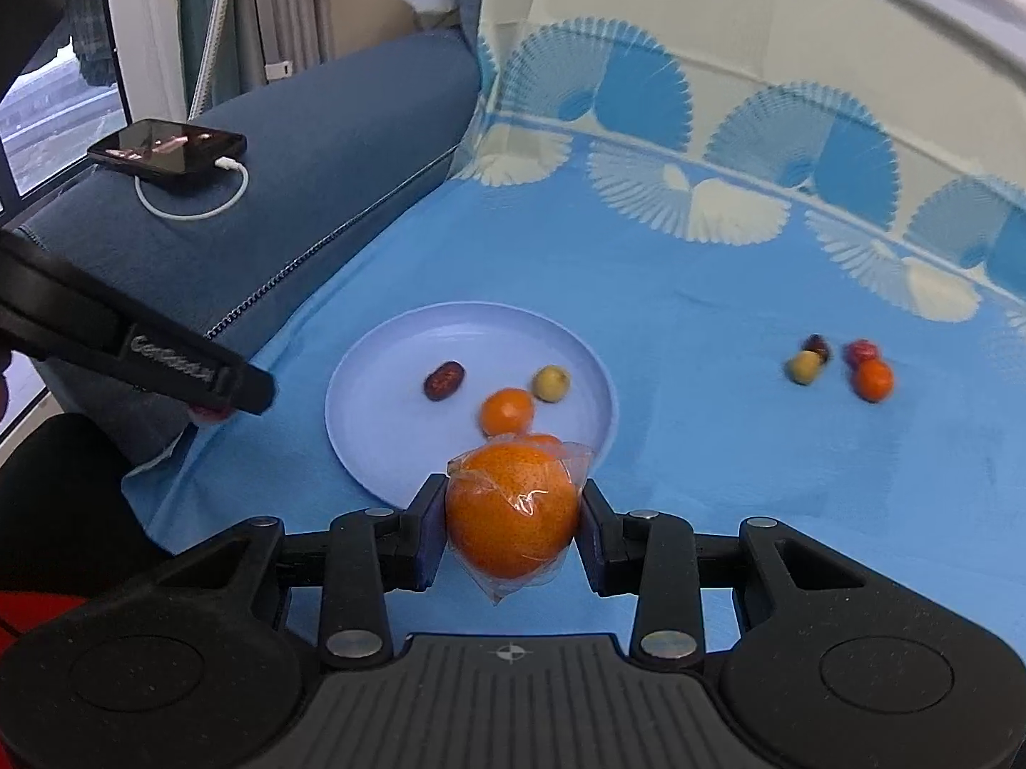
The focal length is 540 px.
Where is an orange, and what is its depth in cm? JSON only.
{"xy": [507, 412], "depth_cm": 35.0}
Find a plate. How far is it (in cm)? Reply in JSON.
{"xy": [392, 438], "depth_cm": 36.0}
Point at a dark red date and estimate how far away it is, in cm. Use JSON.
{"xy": [447, 377], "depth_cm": 38.4}
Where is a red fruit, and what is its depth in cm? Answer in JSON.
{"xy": [860, 351], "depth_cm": 42.3}
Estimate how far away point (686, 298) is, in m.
0.497
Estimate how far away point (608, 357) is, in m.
0.438
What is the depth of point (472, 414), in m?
0.380
